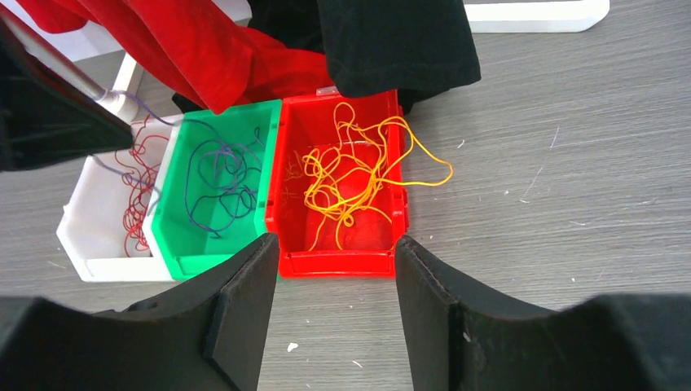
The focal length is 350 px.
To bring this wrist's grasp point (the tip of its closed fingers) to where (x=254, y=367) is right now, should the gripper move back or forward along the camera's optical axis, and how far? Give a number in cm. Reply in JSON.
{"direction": "back", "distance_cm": 3.9}

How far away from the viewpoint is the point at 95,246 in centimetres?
40.0

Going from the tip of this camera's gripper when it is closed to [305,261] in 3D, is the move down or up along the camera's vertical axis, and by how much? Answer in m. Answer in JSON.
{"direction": "down", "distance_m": 0.039}

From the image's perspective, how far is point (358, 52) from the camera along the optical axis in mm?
221

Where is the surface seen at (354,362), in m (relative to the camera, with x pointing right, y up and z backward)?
(0.012, -0.147, -0.316)

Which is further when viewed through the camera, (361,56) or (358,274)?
(358,274)

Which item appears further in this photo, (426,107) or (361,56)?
(426,107)

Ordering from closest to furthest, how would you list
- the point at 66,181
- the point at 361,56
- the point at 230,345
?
the point at 230,345 → the point at 361,56 → the point at 66,181

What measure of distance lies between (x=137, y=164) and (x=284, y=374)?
1.073 feet

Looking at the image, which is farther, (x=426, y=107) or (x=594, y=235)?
(x=426, y=107)

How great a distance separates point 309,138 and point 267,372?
24.6 cm

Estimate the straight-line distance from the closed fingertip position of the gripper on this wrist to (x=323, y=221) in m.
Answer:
0.21

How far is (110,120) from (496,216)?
13.46 inches

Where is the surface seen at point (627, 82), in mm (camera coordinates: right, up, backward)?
(301, 123, -366)

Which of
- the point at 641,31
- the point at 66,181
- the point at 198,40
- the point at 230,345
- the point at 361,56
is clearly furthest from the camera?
the point at 66,181

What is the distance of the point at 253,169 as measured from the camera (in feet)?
1.43

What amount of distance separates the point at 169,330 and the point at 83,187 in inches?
16.78

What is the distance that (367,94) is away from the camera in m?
0.25

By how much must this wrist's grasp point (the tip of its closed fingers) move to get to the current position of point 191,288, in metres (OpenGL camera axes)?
(-0.035, -0.004, 0.061)

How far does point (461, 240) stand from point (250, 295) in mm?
274

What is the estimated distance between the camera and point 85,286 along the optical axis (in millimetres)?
427

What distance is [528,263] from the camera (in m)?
0.32

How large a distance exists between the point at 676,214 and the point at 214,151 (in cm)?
46.7

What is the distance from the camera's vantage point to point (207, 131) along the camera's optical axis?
0.41m

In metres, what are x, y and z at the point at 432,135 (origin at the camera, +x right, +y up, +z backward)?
(0.103, 0.073, -0.398)

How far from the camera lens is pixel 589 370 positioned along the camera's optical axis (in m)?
0.04

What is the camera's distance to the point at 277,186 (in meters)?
0.33
